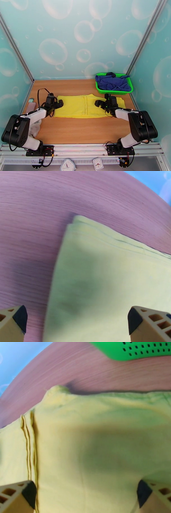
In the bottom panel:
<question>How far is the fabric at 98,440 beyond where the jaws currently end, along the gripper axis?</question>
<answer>approx. 5 centimetres</answer>
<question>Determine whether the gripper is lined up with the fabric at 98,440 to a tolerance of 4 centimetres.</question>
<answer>yes</answer>
